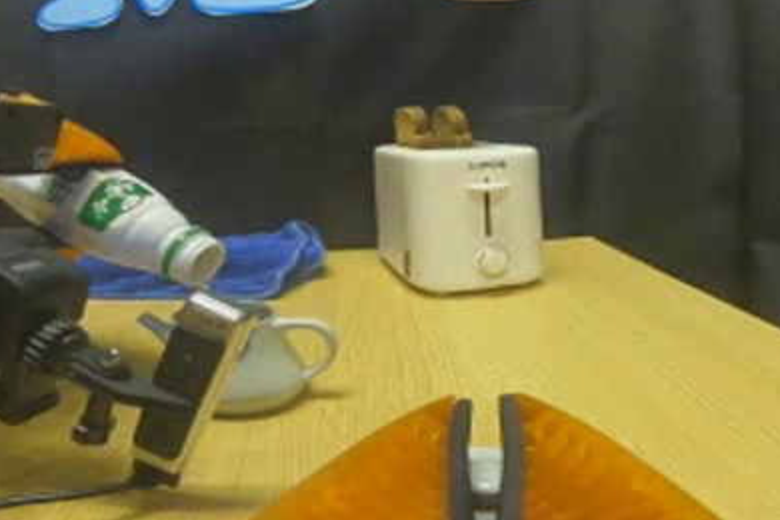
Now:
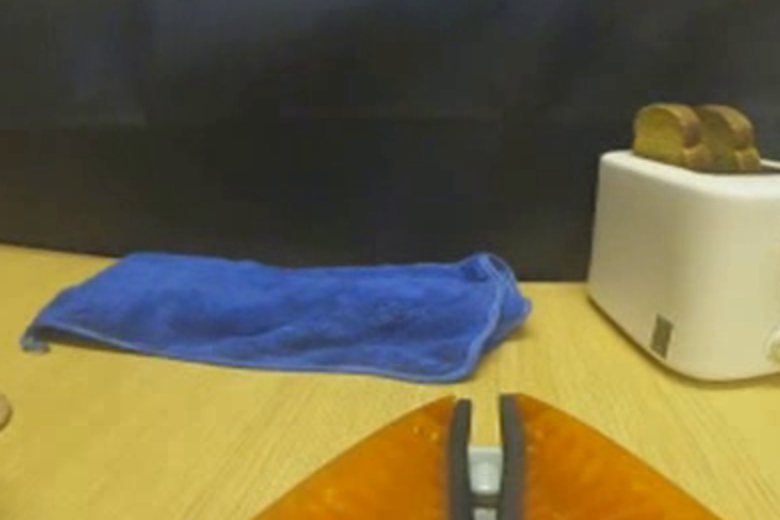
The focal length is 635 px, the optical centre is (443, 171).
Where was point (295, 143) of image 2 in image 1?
[157, 150]
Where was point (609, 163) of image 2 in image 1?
[379, 152]
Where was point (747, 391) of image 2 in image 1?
[470, 300]
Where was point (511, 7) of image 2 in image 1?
[310, 44]
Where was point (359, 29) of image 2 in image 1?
[199, 65]
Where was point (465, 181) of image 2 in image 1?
[280, 172]
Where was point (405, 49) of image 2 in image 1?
[232, 78]
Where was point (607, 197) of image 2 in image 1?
[379, 176]
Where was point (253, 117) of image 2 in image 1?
[127, 132]
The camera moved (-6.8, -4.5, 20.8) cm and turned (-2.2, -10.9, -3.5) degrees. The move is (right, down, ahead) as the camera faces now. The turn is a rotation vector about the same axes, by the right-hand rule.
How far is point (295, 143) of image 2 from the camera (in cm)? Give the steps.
Match in image 1: (157, 150)
Lens distortion: too large to triangulate
Depth ≈ 54.6 cm
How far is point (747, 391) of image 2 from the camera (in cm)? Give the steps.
Match in image 1: (470, 300)
Lens distortion: too large to triangulate
Depth ≈ 33.9 cm
